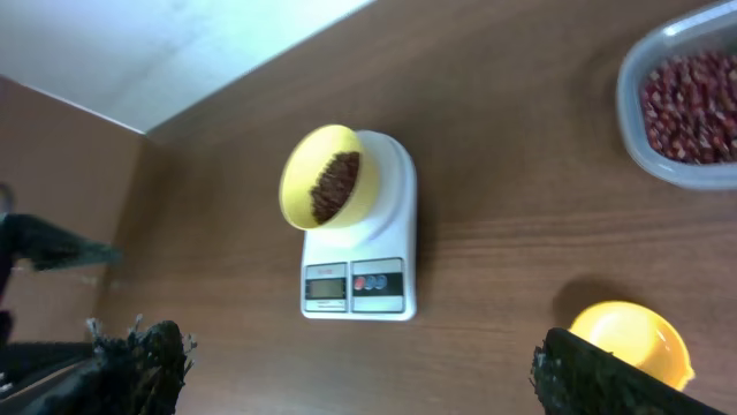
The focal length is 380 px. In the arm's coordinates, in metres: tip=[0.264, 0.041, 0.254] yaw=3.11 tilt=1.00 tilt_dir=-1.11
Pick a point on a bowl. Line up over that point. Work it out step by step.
Bowl: pixel (623, 327)
Spot straight below the gripper: (565, 361)
Error right in the picture ≈ 0.045 m
Error up in the picture ≈ 0.020 m
Picture right, in the arm's axes = (cos(yaw), sin(yaw)) = (cos(3.11), sin(3.11)) = (-1.000, 0.032)
Picture up, in the arm's axes = (-sin(yaw), cos(yaw)) = (-0.032, -1.000)
Move = error right × picture right + error up × picture up = 0.045 × (-1.000, 0.032) + 0.020 × (-0.032, -1.000) = (-0.046, -0.019) m
New position = tip + move = (0.264, 0.041) + (-0.046, -0.019) = (0.218, 0.022) m
Distance to move = √((-0.046)² + (-0.019)²) = 0.050 m
Lined up to begin with (within 0.02 m)? 0.050 ≥ 0.02, so no
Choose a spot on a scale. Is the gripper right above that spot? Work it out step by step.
Scale: pixel (357, 255)
Spot straight below the gripper: (565, 361)
Error right in the picture ≈ -0.187 m
Error up in the picture ≈ 0.110 m
Picture right, in the arm's axes = (cos(yaw), sin(yaw)) = (cos(3.11), sin(3.11)) = (-1.000, 0.032)
Picture up, in the arm's axes = (-sin(yaw), cos(yaw)) = (-0.032, -1.000)
Move = error right × picture right + error up × picture up = -0.187 × (-1.000, 0.032) + 0.110 × (-0.032, -1.000) = (0.183, -0.116) m
New position = tip + move = (0.264, 0.041) + (0.183, -0.116) = (0.447, -0.075) m
Distance to move = √(0.183² + (-0.116)²) = 0.217 m
Lined up (within 0.02 m)? 0.217 ≥ 0.02, so no
